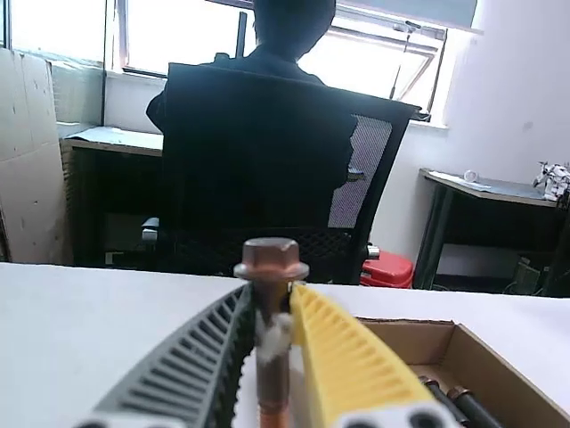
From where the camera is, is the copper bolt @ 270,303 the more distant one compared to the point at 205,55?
no

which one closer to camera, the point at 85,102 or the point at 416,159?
the point at 85,102

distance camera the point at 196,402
8.2cm

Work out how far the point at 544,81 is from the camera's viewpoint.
182.5cm

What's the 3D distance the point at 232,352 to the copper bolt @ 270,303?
2.5cm

